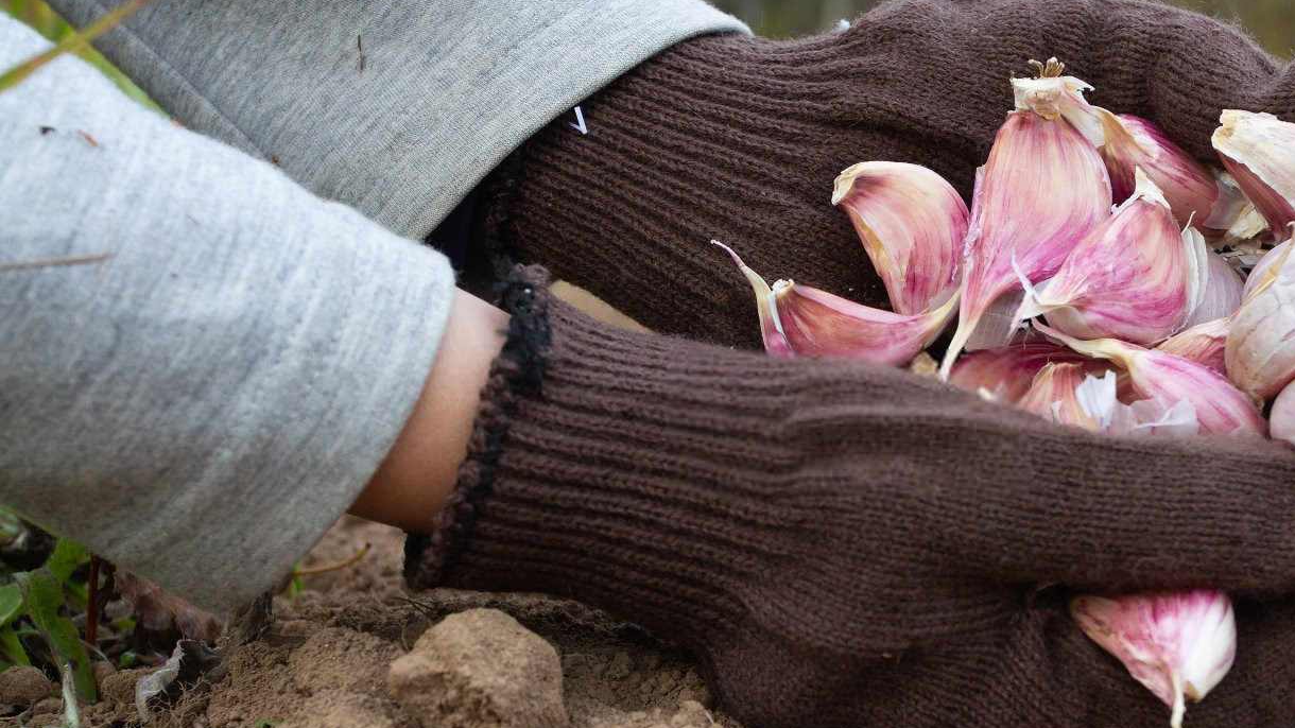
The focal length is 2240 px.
Relative to the camera, the handful of garlic cloves sits at a depth of 44cm.
The distance separating the handful of garlic cloves at <1149, 310> and the point at <213, 397> is roughly 18cm.
The z-distance from the camera to the brown knitted glove at <934, 542> is 41cm.
The Euclidean distance from the garlic clove at <1028, 203> to the small stone in soil at <483, 683> measures 14cm.
Measured from the camera, the small stone in soil at <483, 683> is 40cm away.
